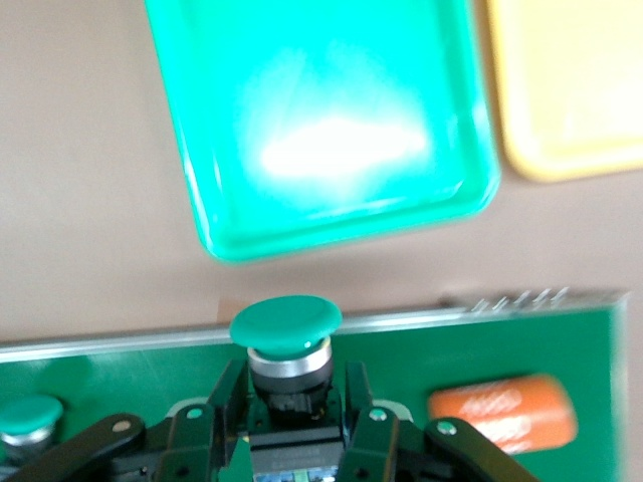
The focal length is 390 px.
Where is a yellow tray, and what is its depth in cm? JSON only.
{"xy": [568, 54], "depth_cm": 32.9}
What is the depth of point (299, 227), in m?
0.34
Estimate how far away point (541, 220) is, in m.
0.34
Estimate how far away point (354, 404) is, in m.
0.12
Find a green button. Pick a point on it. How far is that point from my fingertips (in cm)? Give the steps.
Where the fingertips would meet: at (298, 384), depth: about 16.4 cm
Green button: at (284, 326), depth: about 13.0 cm
Forward = object depth - fingertip depth = 13.0 - 16.4 = -3.4 cm
Right of the fingertips: about -0.2 cm
Down from the fingertips: about -3.2 cm
Total distance = sqrt(forward^2 + right^2 + down^2) = sqrt((-3.4)^2 + (-0.2)^2 + (-3.2)^2) = 4.7 cm
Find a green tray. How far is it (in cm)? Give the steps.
Pixel: (332, 119)
Edge pixels: (176, 134), (481, 82)
Size in pixels = sqrt((481 - 176)^2 + (134 - 82)^2) = 309 px
Real size: about 25.0 cm
Distance = focal length * real size / size in pixels = 390 * 25.0 / 309 = 31.6 cm
